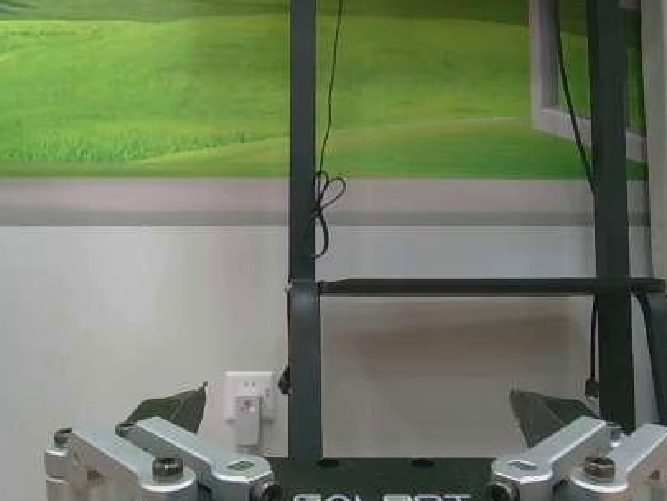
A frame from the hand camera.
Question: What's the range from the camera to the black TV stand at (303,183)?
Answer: About 1002 mm

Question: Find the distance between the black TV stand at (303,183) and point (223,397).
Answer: About 398 mm

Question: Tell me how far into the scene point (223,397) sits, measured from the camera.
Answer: About 1104 mm

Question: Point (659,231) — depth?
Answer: About 1093 mm

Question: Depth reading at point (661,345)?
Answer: About 909 mm

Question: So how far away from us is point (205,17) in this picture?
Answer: About 1150 mm

